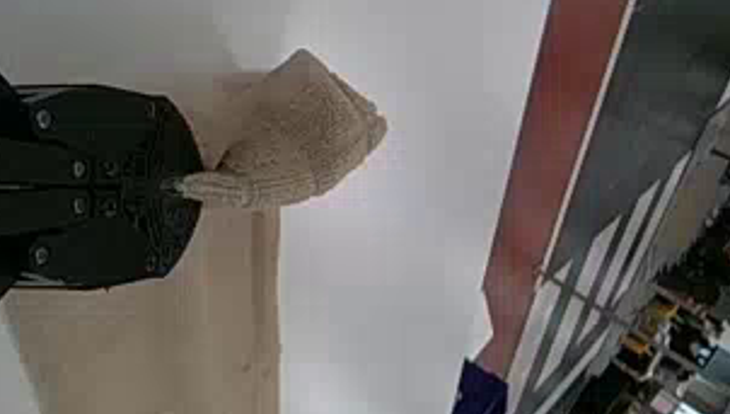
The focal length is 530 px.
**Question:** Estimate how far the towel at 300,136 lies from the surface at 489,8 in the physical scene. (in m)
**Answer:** 0.244 m

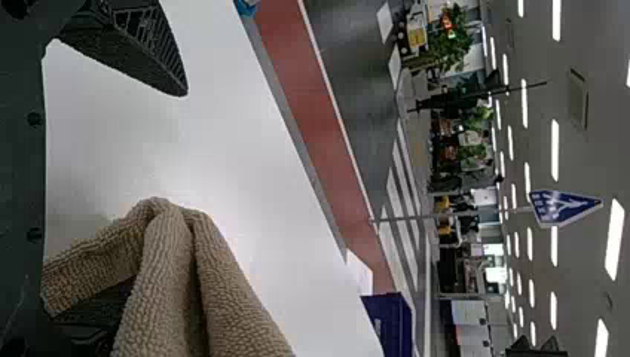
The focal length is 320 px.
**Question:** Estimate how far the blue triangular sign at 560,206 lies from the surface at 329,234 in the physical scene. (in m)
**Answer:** 3.045 m

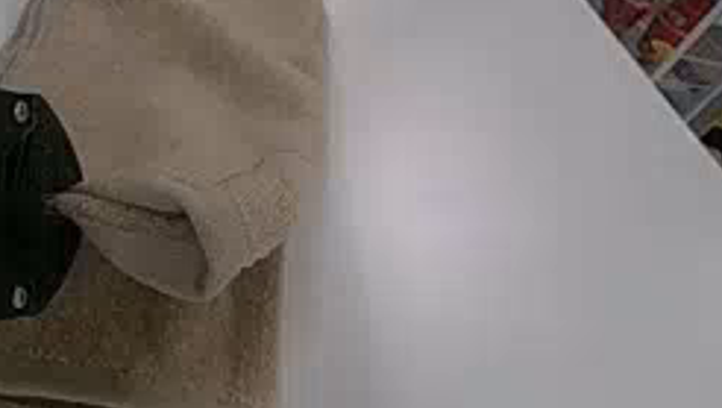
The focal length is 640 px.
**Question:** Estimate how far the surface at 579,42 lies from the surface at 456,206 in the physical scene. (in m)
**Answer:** 0.310 m

